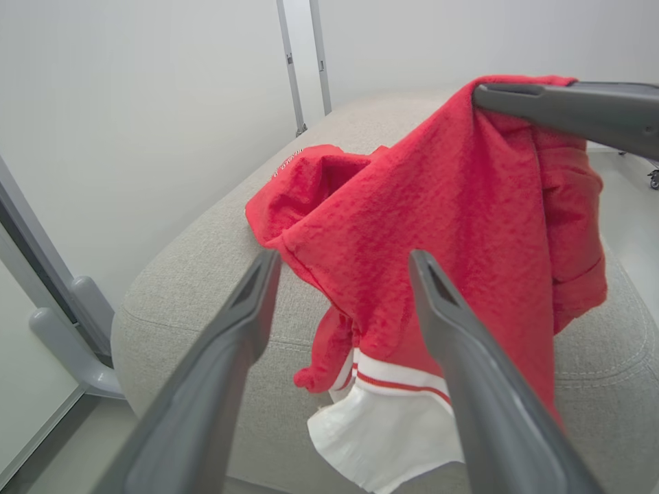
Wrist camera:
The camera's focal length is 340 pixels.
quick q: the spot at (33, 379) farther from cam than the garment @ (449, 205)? yes
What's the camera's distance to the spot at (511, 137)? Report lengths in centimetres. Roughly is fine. about 14 cm
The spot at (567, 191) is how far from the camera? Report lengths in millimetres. about 142 mm
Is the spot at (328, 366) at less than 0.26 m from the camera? yes
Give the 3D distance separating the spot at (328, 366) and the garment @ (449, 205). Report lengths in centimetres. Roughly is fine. about 12 cm
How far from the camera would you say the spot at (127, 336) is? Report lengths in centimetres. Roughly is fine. about 36 cm
